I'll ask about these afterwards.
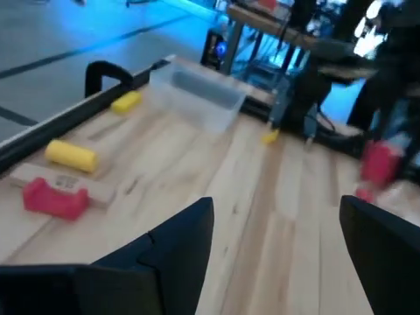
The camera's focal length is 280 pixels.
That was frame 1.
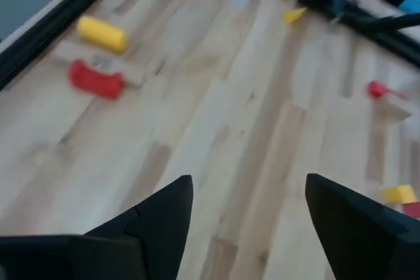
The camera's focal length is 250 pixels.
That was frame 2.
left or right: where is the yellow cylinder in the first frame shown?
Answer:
left
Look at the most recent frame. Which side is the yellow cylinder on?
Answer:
left
